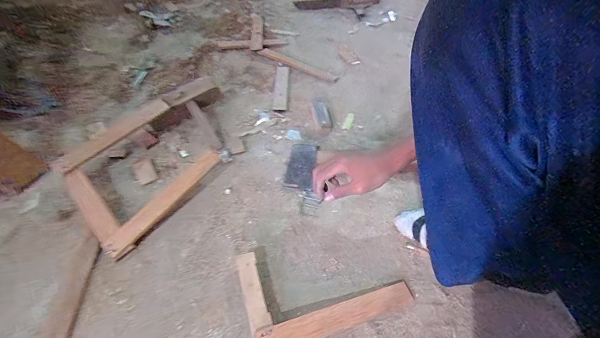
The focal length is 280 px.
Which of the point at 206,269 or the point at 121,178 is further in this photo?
the point at 121,178

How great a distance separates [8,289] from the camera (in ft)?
1.427

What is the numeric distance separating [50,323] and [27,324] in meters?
0.031

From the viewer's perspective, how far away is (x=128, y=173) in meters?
0.600

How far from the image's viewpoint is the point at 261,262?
0.485 metres

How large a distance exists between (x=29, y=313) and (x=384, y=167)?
0.582m

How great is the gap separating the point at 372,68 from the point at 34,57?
3.223 ft

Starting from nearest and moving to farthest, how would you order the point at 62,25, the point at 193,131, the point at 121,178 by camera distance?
the point at 121,178 → the point at 193,131 → the point at 62,25

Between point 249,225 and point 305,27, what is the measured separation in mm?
828

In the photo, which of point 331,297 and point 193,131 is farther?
point 193,131

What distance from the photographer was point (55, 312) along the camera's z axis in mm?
419

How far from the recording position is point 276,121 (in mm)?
724

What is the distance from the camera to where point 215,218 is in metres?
0.540

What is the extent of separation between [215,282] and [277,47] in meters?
0.790

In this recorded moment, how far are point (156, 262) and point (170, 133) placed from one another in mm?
323

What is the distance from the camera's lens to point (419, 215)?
53.9 cm

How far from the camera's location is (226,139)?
670 mm

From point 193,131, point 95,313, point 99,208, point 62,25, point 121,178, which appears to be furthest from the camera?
point 62,25

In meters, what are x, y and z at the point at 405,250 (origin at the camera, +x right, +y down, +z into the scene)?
(0.192, 0.149, 0.511)

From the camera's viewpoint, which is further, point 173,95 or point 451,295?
point 173,95

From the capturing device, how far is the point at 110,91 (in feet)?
2.449

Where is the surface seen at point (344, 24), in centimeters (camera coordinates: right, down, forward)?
(17.6, -56.6, 109.1)

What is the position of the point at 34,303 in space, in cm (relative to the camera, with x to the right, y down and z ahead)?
(-40.5, 20.5, 42.6)
